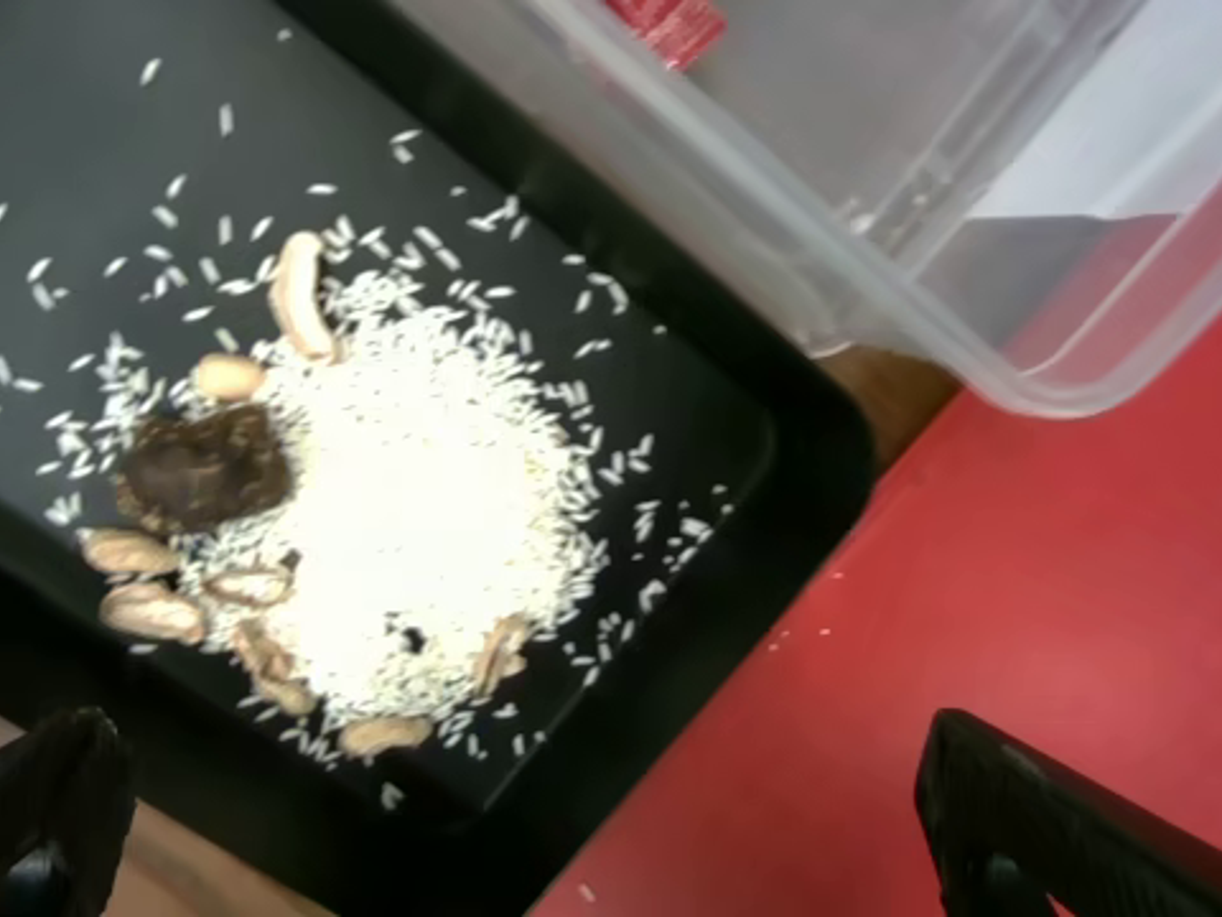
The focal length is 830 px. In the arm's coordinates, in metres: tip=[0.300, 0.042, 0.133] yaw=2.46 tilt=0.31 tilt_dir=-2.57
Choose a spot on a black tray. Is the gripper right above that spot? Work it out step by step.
Black tray: pixel (1, 113)
Going straight down, the gripper lands at: (473, 498)
Offset right in the image: about -0.118 m
Offset up in the image: about 0.100 m
Image right, in the arm's axes = (cos(yaw), sin(yaw)) = (cos(2.46), sin(2.46)) = (-0.777, 0.630)
Image up, in the arm's axes = (-sin(yaw), cos(yaw)) = (-0.630, -0.777)
Move = offset right * image right + offset up * image up = -0.118 * (-0.777, 0.630) + 0.100 * (-0.630, -0.777) = (0.029, -0.152) m
New position = tip + move = (0.300, 0.042) + (0.029, -0.152) = (0.329, -0.110) m
Length of the move = sqrt(0.029^2 + (-0.152)^2) = 0.155 m
Lined up (within 0.02 m)? 0.155 >= 0.02, so no
